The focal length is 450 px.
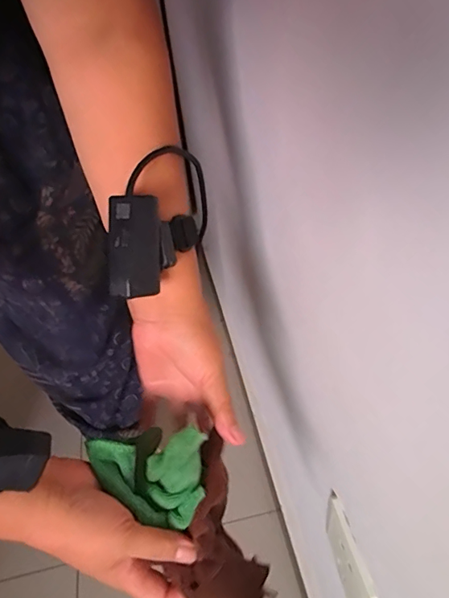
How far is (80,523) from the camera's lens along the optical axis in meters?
0.29

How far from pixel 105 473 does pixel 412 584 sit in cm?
44.3

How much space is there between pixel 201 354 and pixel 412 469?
0.36m

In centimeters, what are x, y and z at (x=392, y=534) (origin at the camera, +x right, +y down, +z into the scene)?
(21.0, 29.5, 56.3)

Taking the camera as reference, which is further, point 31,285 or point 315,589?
point 315,589

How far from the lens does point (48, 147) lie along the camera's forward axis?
449 mm

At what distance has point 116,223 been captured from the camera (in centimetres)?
30.2

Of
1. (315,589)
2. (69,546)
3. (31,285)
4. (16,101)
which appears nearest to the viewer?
(69,546)

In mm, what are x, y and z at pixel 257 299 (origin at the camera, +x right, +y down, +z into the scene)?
(48, 1, 641)

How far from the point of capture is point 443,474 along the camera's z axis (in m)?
0.55

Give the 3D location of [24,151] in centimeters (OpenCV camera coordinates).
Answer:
(-20.0, -14.8, 45.1)

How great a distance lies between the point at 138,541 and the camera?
30.2 cm

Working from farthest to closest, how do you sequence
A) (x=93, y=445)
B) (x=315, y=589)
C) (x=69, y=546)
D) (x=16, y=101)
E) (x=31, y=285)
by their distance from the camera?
1. (x=315, y=589)
2. (x=31, y=285)
3. (x=16, y=101)
4. (x=93, y=445)
5. (x=69, y=546)

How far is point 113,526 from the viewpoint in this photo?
0.30 m

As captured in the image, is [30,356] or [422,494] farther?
[30,356]

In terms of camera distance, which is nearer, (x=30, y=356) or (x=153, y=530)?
(x=153, y=530)

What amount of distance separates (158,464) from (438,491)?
0.40 metres

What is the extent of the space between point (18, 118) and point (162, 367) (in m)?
0.28

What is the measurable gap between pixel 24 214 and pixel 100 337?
19.7 cm

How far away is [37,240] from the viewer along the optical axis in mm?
509

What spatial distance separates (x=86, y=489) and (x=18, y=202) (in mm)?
318

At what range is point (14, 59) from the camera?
41.5cm

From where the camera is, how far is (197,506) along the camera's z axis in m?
0.32
